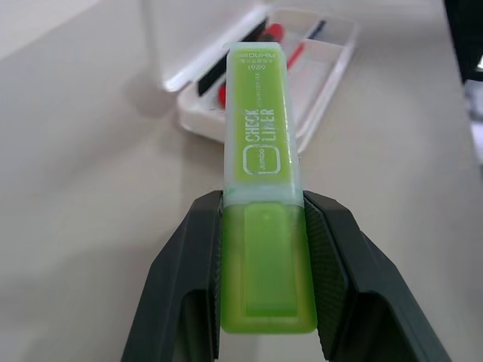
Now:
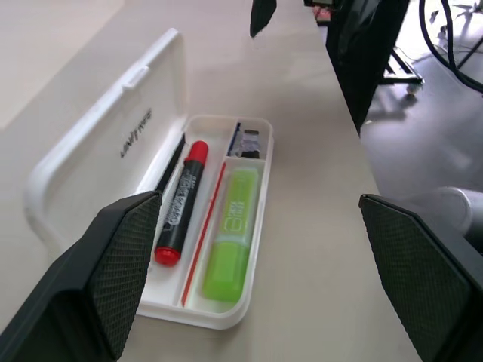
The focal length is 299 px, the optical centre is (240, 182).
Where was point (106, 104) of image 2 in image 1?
out of view
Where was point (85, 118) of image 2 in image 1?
out of view
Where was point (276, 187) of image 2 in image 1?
[350, 75]
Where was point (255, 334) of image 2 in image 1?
[306, 172]
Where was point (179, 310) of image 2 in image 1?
hidden
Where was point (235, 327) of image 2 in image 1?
hidden
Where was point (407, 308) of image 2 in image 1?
on the gripper
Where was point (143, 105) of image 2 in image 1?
out of view
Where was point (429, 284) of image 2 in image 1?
on the gripper
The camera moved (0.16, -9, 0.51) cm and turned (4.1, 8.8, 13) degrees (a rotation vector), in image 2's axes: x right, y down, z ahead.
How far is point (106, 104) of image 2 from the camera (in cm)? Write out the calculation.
Match in image 1: out of view, so can't triangulate
Depth ≈ 16.2 cm
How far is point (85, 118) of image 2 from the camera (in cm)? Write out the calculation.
Match in image 1: out of view, so can't triangulate
Depth ≈ 15.0 cm
